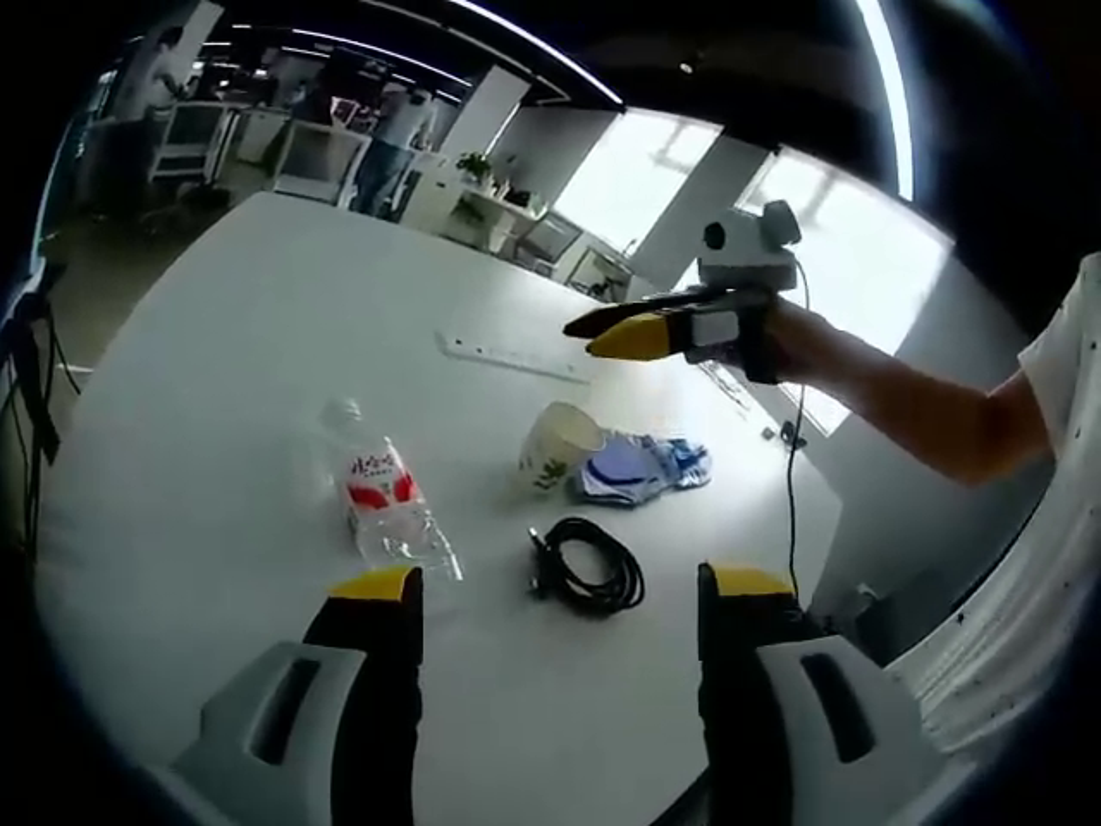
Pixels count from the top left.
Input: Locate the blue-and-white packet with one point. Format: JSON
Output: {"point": [640, 467]}
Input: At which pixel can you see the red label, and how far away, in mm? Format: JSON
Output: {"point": [382, 499], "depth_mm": 202}
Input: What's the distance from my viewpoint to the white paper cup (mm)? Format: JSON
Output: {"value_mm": 329}
